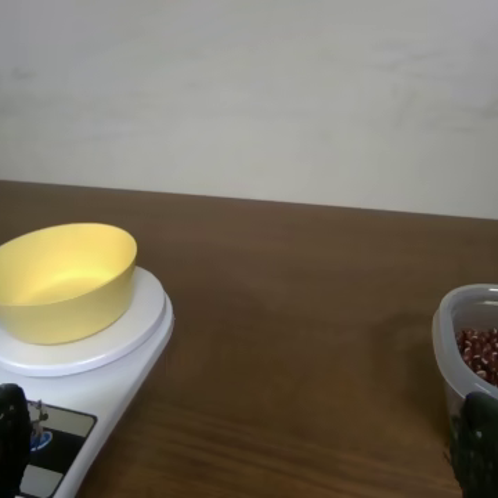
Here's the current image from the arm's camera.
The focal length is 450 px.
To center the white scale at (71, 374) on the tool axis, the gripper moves 12cm to the left and 14cm down.
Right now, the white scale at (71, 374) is 26cm from the gripper tips.
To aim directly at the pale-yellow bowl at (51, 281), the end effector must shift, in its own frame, down.
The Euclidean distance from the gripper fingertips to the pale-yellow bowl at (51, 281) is 34cm.
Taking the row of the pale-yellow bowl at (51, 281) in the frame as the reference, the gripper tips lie below it.
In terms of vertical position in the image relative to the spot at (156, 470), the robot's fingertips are further up.
